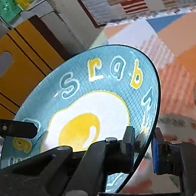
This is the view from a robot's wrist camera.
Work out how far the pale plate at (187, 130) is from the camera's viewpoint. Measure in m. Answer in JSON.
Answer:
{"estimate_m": 0.268}
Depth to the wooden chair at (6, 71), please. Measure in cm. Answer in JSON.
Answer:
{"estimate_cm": 70.6}
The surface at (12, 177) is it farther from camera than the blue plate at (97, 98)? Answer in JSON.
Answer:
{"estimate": false}
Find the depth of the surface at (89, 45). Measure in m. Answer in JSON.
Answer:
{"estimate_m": 2.159}
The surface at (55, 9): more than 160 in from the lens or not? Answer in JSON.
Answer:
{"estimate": false}
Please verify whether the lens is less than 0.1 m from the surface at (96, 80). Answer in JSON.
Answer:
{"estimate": false}
